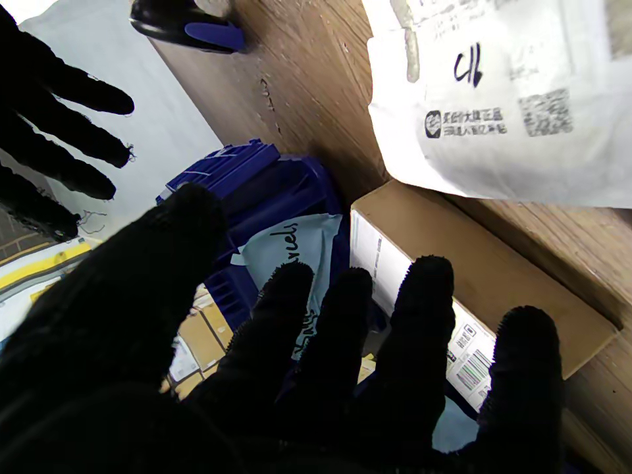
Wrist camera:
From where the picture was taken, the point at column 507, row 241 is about 0.189 m away.
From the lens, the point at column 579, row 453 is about 0.224 m away.
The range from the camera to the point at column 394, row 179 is 0.223 m.
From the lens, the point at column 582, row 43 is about 0.092 m away.
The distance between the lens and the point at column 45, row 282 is 0.550 m.
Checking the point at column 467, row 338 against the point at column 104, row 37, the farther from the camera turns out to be the point at column 104, row 37.
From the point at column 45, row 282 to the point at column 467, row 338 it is 0.627 m.
